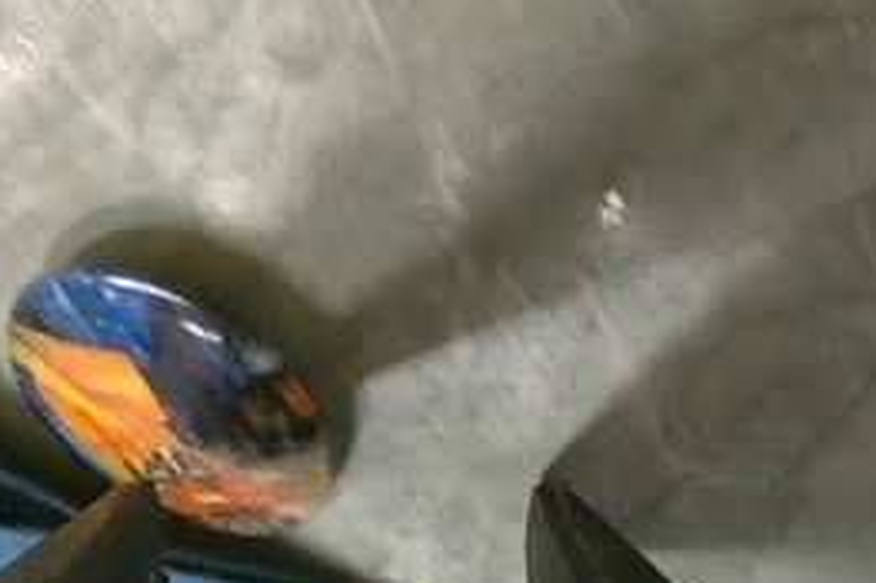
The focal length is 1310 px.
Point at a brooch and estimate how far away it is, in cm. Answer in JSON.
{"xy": [171, 401], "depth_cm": 15.2}
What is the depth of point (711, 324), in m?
0.127
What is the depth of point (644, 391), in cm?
13.5
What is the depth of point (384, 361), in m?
0.146
